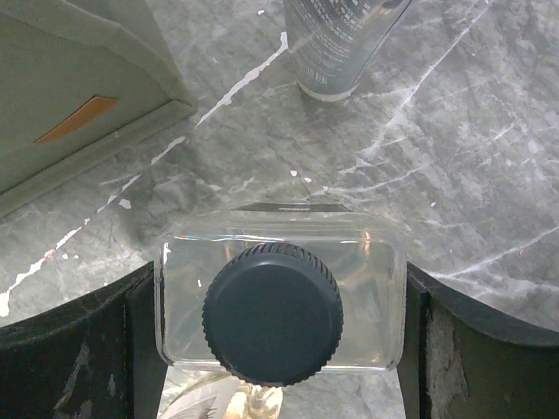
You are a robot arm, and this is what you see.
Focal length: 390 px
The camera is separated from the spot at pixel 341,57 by 16.5 centimetres.
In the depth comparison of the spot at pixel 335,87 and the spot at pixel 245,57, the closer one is the spot at pixel 335,87.
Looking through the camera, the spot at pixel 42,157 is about 26.6 centimetres away.
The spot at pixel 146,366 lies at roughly 4.2 centimetres from the camera.
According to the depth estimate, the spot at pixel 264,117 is 27.1 centimetres from the camera.
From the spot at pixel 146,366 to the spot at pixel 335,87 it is 20.2 centimetres.
